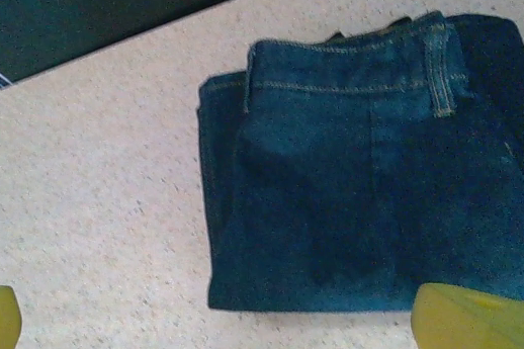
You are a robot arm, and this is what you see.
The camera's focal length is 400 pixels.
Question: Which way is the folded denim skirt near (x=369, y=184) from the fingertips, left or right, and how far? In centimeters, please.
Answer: Right: 11.2 cm

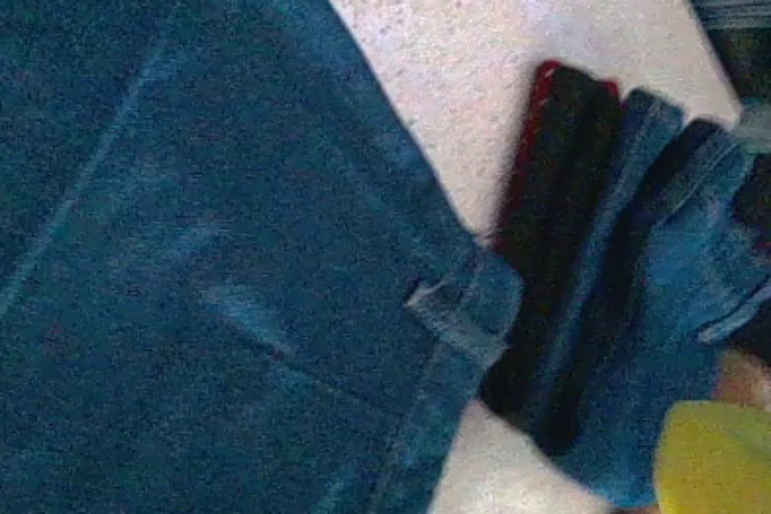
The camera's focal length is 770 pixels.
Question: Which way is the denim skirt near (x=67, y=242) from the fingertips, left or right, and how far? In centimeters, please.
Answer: Left: 7.3 cm

